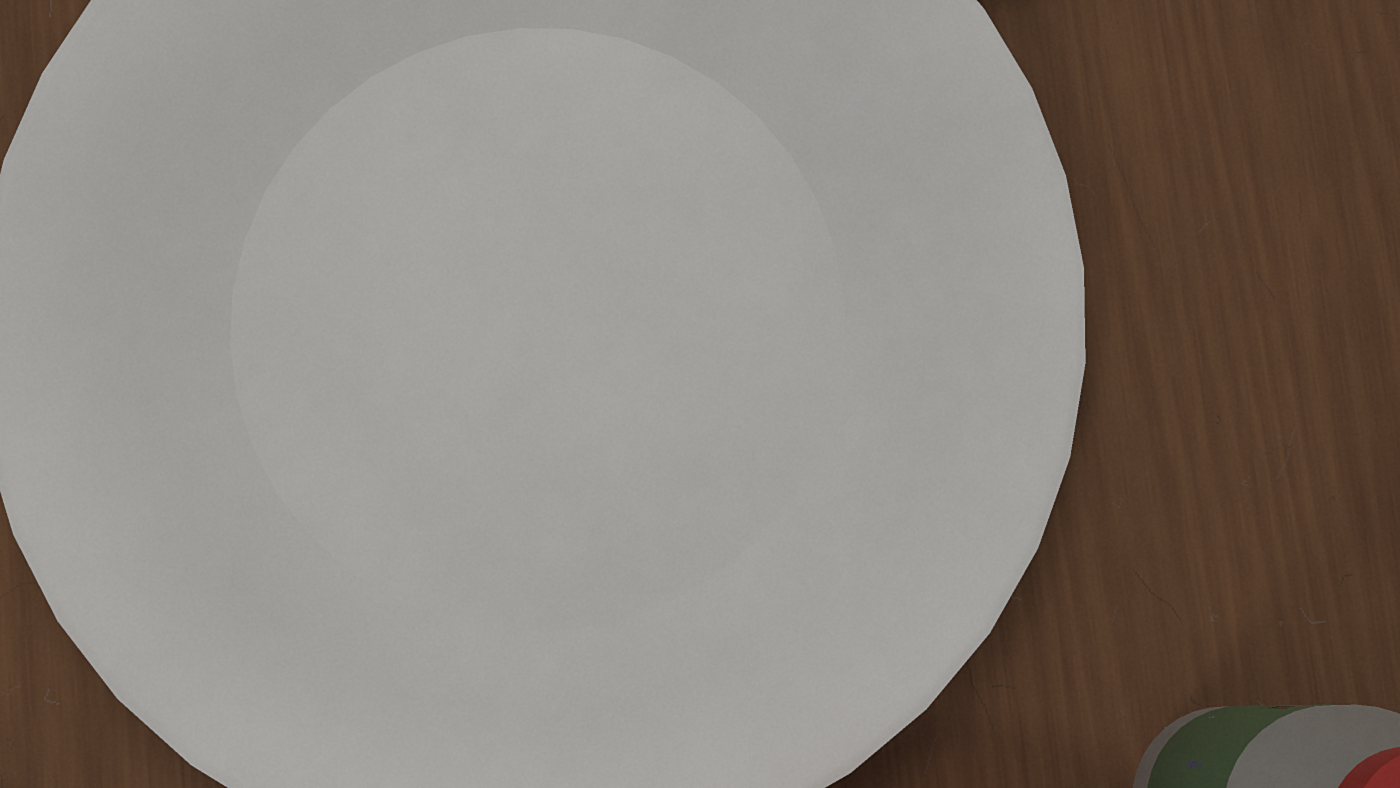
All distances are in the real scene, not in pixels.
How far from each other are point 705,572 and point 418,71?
14.0 cm

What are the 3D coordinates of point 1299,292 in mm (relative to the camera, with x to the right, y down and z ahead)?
(145, -25, 502)

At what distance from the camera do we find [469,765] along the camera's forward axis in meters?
0.467

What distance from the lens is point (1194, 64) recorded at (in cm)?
51.0

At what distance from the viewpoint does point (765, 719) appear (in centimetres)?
46.8

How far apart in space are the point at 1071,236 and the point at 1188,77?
62 mm

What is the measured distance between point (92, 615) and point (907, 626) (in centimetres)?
18.3

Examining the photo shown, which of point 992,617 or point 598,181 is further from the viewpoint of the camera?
point 598,181

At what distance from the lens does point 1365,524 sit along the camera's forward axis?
1.619 feet

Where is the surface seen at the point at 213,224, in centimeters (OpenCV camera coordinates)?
(-11.6, -4.0, 49.5)

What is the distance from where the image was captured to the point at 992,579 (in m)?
0.468

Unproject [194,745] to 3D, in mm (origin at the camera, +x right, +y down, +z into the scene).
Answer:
(-112, 78, 459)

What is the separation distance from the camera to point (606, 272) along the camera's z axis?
0.496 meters

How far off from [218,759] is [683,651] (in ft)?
0.350

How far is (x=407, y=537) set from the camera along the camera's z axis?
486 mm

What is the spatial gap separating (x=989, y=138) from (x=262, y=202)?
17.4 centimetres

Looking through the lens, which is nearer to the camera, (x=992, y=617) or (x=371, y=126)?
(x=992, y=617)

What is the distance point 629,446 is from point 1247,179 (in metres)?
0.164

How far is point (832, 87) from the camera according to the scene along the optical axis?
498mm

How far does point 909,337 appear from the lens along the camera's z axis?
0.490 m
